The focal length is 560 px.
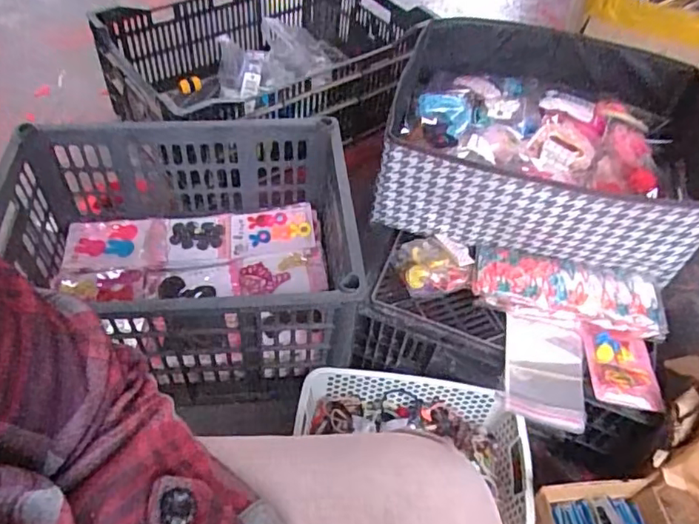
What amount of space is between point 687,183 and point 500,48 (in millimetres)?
344

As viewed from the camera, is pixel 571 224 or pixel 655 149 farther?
pixel 655 149

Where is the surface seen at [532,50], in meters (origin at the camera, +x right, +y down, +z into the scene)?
(0.289, -0.337, 0.903)

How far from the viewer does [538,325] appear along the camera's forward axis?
750 mm

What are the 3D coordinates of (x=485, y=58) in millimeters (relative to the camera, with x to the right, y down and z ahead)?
(216, -328, 906)

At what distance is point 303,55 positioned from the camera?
1.294 metres

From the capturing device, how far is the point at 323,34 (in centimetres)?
154.7

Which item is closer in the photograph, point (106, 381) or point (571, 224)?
point (106, 381)

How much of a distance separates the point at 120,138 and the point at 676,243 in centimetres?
79.5

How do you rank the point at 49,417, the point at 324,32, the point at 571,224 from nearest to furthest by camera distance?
1. the point at 49,417
2. the point at 571,224
3. the point at 324,32

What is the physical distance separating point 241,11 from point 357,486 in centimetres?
125.9

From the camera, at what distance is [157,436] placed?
0.295 meters

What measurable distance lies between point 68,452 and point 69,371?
1.61 inches

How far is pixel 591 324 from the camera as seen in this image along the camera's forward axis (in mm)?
747

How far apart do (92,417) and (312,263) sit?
64.4 cm

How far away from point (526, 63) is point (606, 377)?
0.499 metres

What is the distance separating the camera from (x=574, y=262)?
781mm

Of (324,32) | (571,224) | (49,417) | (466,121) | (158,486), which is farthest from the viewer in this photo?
(324,32)

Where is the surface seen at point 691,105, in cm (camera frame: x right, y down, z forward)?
(49.9, -23.1, 85.1)

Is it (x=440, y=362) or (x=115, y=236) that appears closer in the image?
(x=440, y=362)

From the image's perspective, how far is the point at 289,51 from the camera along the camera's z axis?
4.172 ft

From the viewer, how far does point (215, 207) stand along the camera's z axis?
1.004 metres

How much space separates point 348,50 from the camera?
1.412 meters
